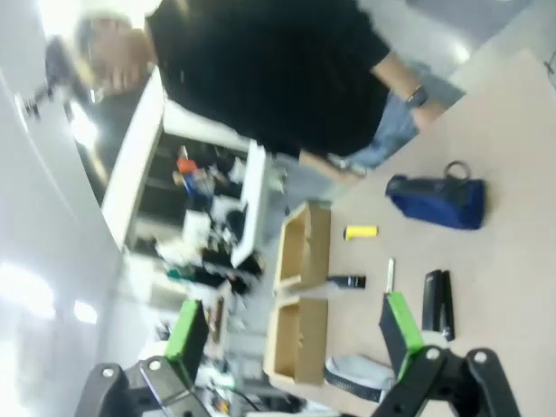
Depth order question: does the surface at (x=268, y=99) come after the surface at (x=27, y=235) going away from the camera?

no

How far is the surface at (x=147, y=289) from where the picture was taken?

618 cm

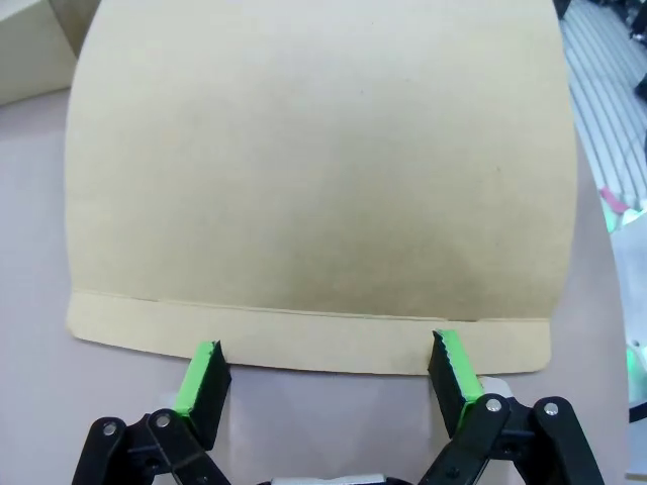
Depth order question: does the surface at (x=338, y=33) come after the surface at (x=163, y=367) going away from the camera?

no

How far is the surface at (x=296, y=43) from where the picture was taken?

13 cm

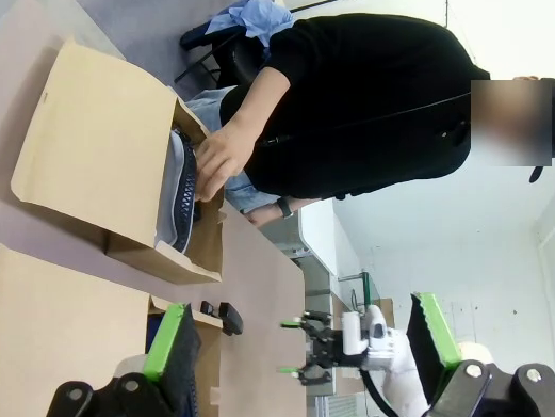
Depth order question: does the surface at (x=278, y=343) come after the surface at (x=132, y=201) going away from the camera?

yes

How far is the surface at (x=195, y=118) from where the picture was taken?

61 cm

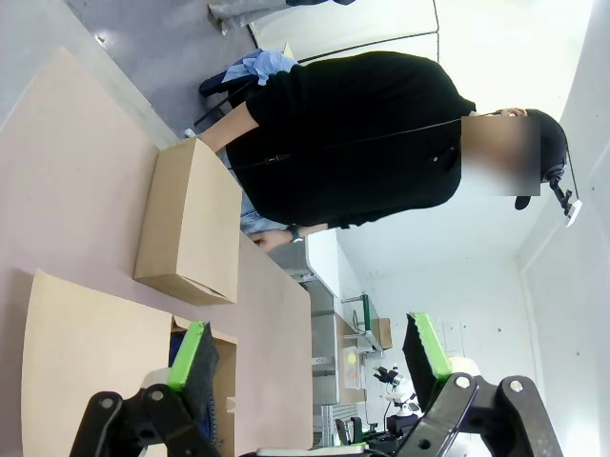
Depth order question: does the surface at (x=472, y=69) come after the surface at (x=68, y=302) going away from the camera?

yes

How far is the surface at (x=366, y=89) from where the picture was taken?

71 cm

